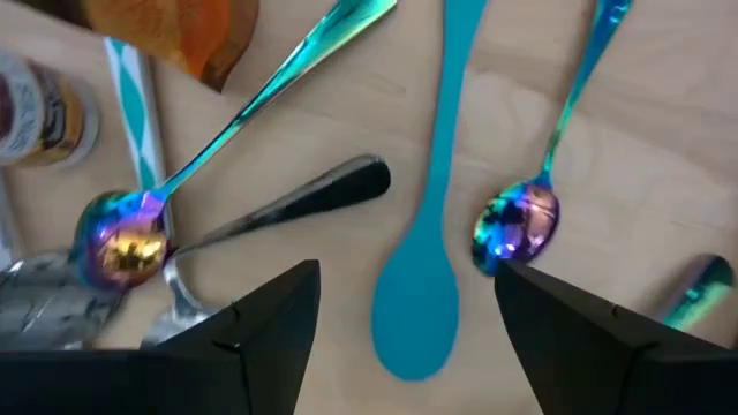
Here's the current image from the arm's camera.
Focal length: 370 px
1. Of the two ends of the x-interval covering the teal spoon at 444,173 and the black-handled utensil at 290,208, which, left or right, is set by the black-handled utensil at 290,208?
Left.
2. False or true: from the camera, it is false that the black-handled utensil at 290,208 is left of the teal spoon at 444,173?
False.
